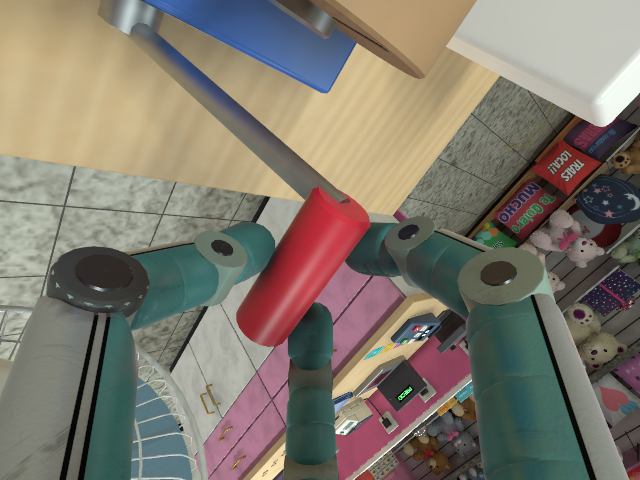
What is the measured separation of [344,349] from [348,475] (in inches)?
44.80

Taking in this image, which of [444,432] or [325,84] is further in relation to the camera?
[444,432]

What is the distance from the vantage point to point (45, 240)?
1.23 meters

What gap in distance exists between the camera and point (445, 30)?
4.94 inches

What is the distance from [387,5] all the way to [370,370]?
4.773 feet

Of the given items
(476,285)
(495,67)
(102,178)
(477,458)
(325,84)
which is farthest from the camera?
(477,458)

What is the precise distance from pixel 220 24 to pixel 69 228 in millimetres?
1377

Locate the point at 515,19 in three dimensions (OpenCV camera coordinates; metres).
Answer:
(0.135, -0.152, 0.246)

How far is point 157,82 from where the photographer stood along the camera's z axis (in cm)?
25.7

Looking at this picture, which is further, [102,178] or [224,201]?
[224,201]

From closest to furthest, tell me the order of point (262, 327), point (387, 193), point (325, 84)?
point (262, 327), point (325, 84), point (387, 193)

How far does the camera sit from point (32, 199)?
1.12 meters

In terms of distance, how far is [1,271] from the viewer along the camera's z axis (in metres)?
1.22

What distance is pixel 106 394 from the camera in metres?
0.06

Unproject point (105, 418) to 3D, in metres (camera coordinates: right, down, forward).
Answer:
(-0.032, 0.027, 0.053)

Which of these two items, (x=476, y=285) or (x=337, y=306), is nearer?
(x=476, y=285)

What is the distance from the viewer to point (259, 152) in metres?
0.12

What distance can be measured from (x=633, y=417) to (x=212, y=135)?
4362mm

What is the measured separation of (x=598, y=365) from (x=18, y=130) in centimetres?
416.2

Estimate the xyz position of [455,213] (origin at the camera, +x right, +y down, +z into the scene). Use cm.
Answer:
(124.4, -24.3, 326.4)

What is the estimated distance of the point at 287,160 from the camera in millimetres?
117

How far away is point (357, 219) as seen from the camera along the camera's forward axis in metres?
0.11

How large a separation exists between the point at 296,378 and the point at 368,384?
1.46 m
